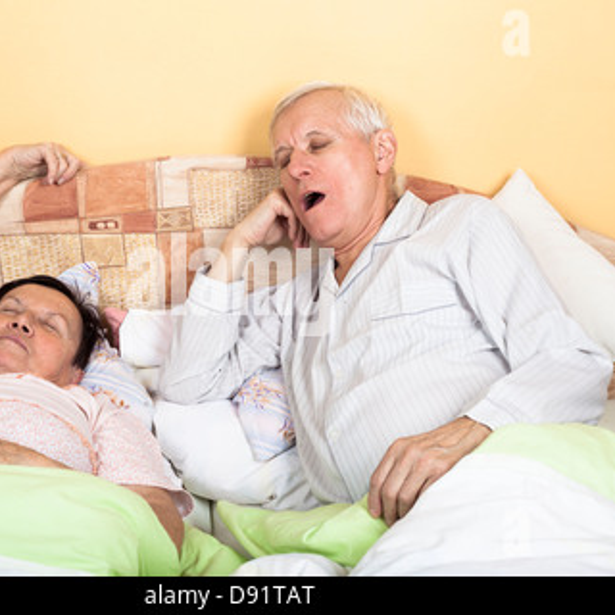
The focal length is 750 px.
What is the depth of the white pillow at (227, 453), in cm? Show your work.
Edges: (156, 403), (318, 503)
True size: about 37.7 cm
Size in pixels = sqrt((318 - 156)^2 + (503 - 403)^2) = 190 px
Depth = focal length * true size / size in pixels = 750 * 37.7 / 190 = 148.8 cm
